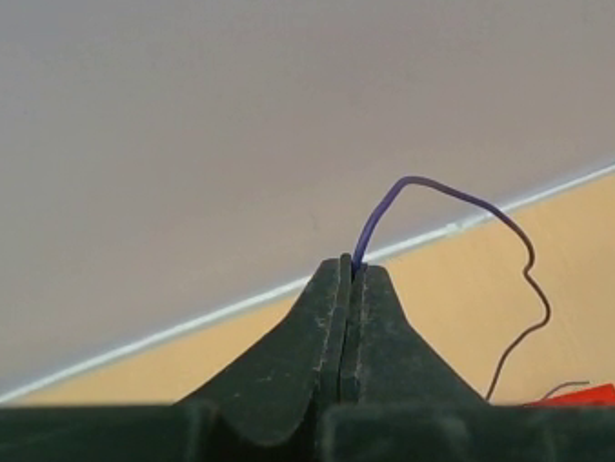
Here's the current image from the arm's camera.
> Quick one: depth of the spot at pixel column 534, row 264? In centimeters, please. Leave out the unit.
57.8
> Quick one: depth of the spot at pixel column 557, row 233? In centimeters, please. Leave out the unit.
58.8
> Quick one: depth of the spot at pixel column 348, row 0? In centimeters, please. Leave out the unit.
43.2
